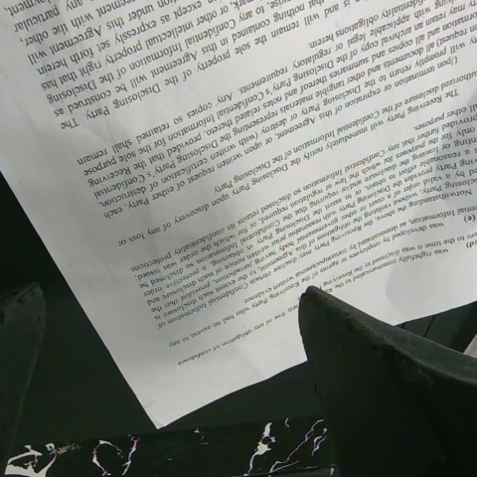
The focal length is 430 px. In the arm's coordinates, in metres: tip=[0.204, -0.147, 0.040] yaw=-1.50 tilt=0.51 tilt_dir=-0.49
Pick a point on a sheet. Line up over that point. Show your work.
Sheet: pixel (253, 149)
Going straight down, the gripper lands at: (153, 261)
Gap right in the image: about 0.039 m
Gap up in the image: about 0.042 m
Image right, in the arm's axes = (cos(yaw), sin(yaw)) = (cos(-1.50), sin(-1.50)) = (0.071, -0.997)
Image up, in the arm's axes = (-sin(yaw), cos(yaw)) = (0.997, 0.071)
Move = gap right * image right + gap up * image up = 0.039 * (0.071, -0.997) + 0.042 * (0.997, 0.071) = (0.045, -0.036) m
Goal = tip + move = (0.204, -0.147) + (0.045, -0.036) = (0.249, -0.183) m
Distance to move = sqrt(0.045^2 + (-0.036)^2) = 0.058 m
Lined up before the move (within 0.02 m)? 0.058 >= 0.02, so no
